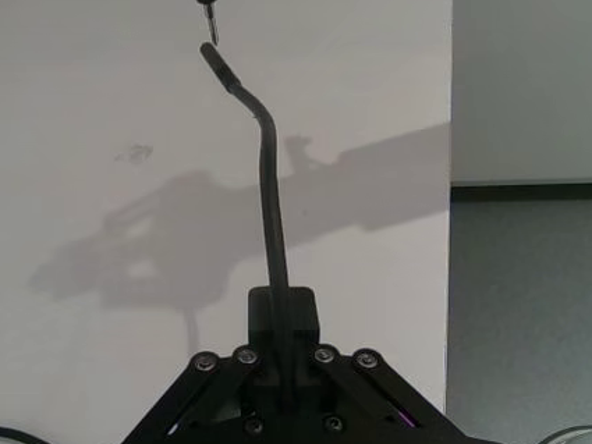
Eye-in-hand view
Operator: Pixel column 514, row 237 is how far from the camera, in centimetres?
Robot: 117.3
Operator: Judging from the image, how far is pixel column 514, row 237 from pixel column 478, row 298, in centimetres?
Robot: 18.2
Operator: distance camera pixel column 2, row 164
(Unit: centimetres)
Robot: 42.8
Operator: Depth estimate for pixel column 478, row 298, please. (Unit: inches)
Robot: 42.4
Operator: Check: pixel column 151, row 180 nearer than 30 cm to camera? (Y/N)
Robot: N
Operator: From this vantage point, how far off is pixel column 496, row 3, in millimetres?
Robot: 925
